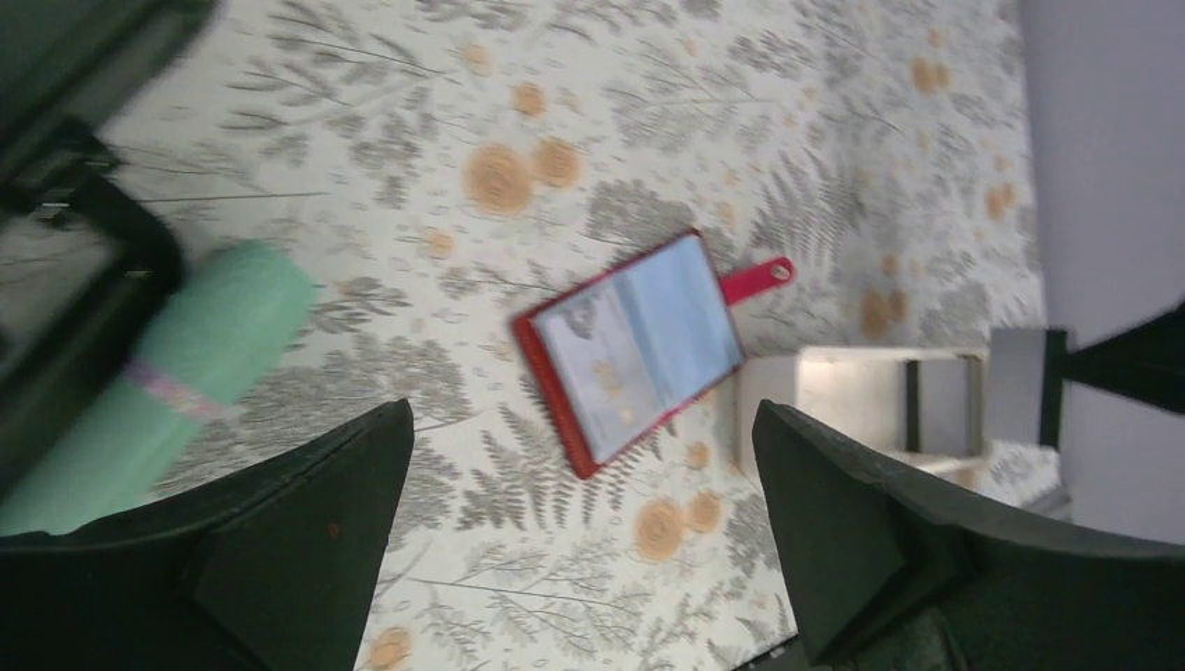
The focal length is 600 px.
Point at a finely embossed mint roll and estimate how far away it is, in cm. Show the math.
Location: (220, 334)
Edge pixels: (121, 373), (190, 441)
Size in the image = sqrt((190 - 121)**2 + (441 - 373)**2) = 97 px
Physical size ~ 3.3 cm
Distance = focal length * physical size / size in the image = 600 * 3.3 / 97 = 20.4 cm
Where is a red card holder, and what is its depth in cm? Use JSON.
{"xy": [767, 276], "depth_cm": 42.6}
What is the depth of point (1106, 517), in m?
0.73
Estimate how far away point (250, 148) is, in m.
0.27
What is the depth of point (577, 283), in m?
0.36
